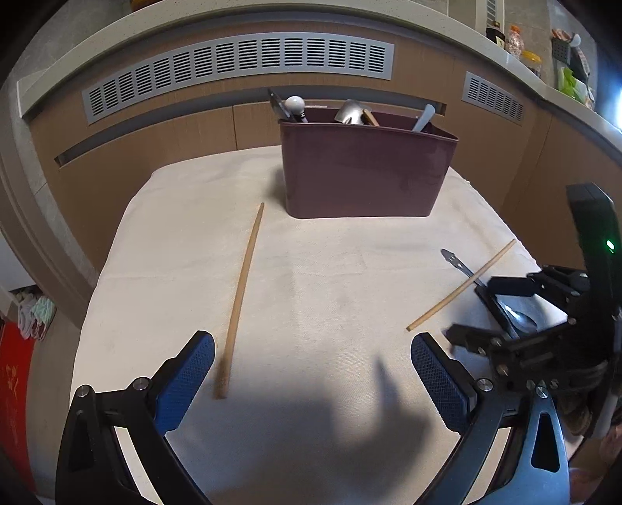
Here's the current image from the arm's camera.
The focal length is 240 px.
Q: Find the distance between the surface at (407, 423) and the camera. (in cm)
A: 12.0 cm
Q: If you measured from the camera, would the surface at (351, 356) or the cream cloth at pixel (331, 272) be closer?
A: the surface at (351, 356)
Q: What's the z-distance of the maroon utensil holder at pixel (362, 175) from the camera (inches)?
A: 8.6 in
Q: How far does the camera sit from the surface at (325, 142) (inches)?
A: 7.4 in
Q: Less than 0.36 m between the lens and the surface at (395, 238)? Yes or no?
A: yes
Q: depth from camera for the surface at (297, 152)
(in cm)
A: 19.4 cm
